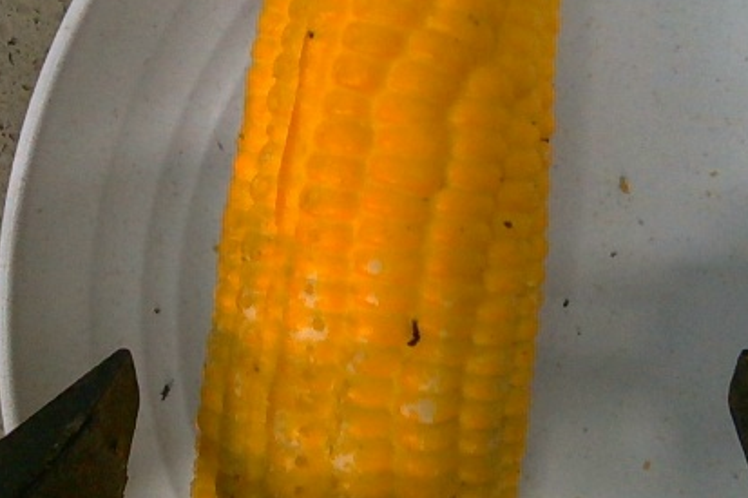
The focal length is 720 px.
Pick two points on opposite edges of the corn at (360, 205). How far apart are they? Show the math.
Actual span ≈ 4.4 cm
Edge pixels: (231, 191), (544, 227)
Apparent span = √((544 − 231)² + (227 − 191)²) = 315 px
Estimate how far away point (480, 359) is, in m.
0.092
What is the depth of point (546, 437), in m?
0.133
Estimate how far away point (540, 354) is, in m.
0.132
